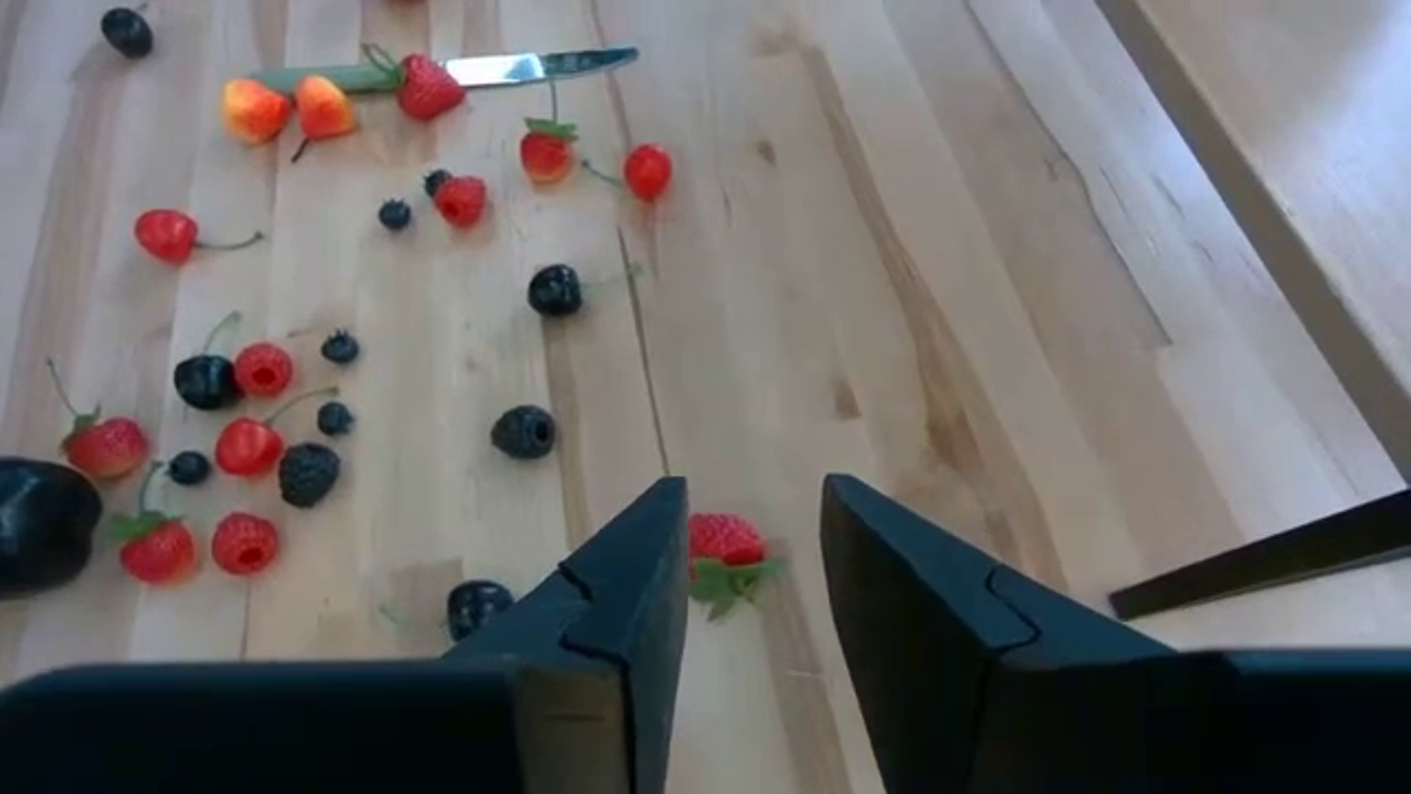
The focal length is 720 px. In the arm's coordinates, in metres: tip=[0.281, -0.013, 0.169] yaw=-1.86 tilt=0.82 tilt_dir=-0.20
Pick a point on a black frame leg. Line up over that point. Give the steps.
Black frame leg: at (1354, 539)
Going straight down, the gripper lands at: (775, 655)
Offset right in the image ≈ 0.133 m
Offset up in the image ≈ 0.011 m
Image right, in the arm's axes = (cos(yaw), sin(yaw)) = (cos(-1.86), sin(-1.86)) = (-0.285, -0.958)
Image up, in the arm's axes = (-sin(yaw), cos(yaw)) = (0.958, -0.285)
Move = offset right × image right + offset up × image up = 0.133 × (-0.285, -0.958) + 0.011 × (0.958, -0.285) = (-0.027, -0.131) m
Goal = tip + move = (0.281, -0.013) + (-0.027, -0.131) = (0.254, -0.144) m
Length of the move = √((-0.027)² + (-0.131)²) = 0.134 m
Already lined up (within 0.02 m)? 0.134 ≥ 0.02, so no
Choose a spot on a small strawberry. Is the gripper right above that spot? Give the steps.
Small strawberry: at (104, 444)
Going straight down, the gripper lands at: (775, 655)
Offset right in the image ≈ -0.282 m
Offset up in the image ≈ 0.083 m
Image right, in the arm's axes = (cos(yaw), sin(yaw)) = (cos(-1.86), sin(-1.86)) = (-0.285, -0.958)
Image up, in the arm's axes = (-sin(yaw), cos(yaw)) = (0.958, -0.285)
Move = offset right × image right + offset up × image up = -0.282 × (-0.285, -0.958) + 0.083 × (0.958, -0.285) = (0.160, 0.247) m
Goal = tip + move = (0.281, -0.013) + (0.160, 0.247) = (0.441, 0.234) m
Length of the move = √(0.160² + 0.247²) = 0.294 m
Lined up (within 0.02 m)? 0.294 ≥ 0.02, so no
